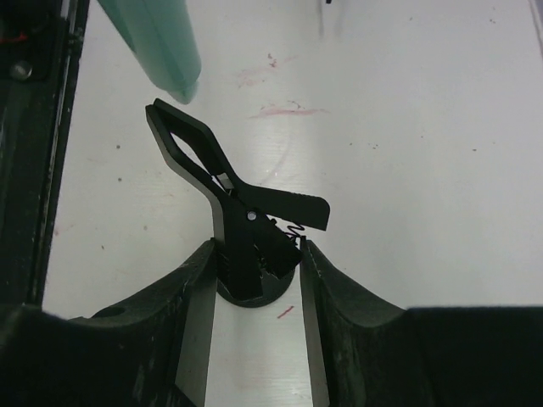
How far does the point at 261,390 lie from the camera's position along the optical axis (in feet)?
1.27

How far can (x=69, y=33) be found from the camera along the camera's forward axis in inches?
19.76

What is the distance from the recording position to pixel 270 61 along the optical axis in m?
0.49

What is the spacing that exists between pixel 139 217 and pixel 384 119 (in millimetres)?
363

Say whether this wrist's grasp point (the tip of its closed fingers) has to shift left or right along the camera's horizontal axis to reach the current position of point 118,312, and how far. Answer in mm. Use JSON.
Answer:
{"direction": "left", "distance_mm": 29}

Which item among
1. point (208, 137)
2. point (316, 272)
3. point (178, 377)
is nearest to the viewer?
point (178, 377)

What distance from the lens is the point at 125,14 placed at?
5.08 inches

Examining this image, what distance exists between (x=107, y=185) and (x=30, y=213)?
0.336 ft

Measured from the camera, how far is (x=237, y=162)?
45.3cm

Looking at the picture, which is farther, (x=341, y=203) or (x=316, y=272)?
(x=341, y=203)

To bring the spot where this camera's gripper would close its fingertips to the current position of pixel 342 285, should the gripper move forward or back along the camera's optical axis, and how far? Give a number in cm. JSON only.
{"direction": "back", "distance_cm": 5.6}

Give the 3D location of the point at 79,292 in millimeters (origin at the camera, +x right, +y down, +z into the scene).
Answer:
(-239, 107, 406)

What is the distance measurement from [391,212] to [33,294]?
46.4 cm

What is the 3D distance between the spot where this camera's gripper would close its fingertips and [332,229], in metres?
0.30

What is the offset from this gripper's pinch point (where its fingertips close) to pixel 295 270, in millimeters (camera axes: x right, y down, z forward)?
(34, 63, 272)

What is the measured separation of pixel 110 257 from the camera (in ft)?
1.37

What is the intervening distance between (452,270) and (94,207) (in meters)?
0.47

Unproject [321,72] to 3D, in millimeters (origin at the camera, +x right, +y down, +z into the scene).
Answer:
(70, -197, 491)

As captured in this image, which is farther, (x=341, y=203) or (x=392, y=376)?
(x=341, y=203)

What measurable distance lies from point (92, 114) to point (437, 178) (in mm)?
489

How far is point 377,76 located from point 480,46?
178mm

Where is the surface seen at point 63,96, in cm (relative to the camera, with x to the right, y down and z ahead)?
(-30.3, -15.7, 47.3)

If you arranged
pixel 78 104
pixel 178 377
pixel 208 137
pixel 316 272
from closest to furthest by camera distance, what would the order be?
1. pixel 178 377
2. pixel 316 272
3. pixel 208 137
4. pixel 78 104

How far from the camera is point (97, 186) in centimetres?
43.8

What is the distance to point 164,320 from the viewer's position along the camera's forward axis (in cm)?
7.0

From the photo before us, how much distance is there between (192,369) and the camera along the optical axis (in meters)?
0.09

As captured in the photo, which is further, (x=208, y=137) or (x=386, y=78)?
(x=386, y=78)
